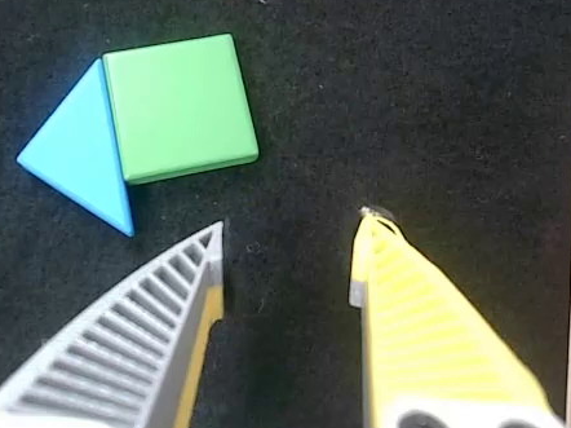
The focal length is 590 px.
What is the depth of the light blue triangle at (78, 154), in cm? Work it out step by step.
Real span ≈ 2.3 cm
Edge pixels: (21, 165), (117, 147)
Span in pixels = √((117 - 21)² + (165 - 147)²) = 98 px
Depth = focal length × real span / span in pixels = 590 × 2.3 / 98 = 13.8 cm
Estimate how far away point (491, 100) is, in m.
0.173
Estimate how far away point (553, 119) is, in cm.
17.3
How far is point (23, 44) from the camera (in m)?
0.161
